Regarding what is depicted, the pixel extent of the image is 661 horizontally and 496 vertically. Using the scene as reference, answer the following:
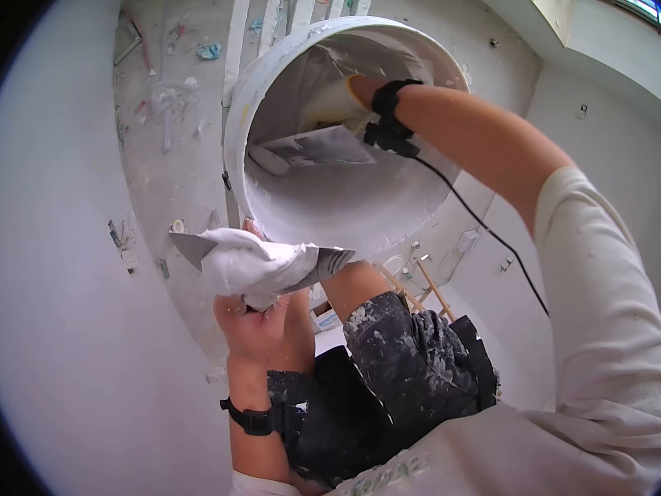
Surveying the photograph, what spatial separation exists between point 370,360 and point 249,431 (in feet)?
0.590

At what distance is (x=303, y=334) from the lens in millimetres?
509

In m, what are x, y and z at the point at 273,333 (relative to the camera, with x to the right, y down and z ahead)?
(-0.059, 0.086, 0.243)

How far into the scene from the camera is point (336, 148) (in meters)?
0.331

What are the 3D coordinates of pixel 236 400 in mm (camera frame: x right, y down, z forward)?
(-119, 185, 256)

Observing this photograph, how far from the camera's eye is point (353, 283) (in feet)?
1.210

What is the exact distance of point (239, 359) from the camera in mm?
257

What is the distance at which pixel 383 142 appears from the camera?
292 millimetres

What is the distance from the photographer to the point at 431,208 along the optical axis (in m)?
0.352

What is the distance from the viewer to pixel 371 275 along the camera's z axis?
370 mm

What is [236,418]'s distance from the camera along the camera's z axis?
24.9 centimetres

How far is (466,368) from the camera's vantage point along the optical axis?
0.834 ft

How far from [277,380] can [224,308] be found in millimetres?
226

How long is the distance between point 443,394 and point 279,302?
21.4cm

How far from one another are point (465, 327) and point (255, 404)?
0.906 feet

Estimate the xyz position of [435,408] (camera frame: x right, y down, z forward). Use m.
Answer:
(0.119, 0.189, 0.236)
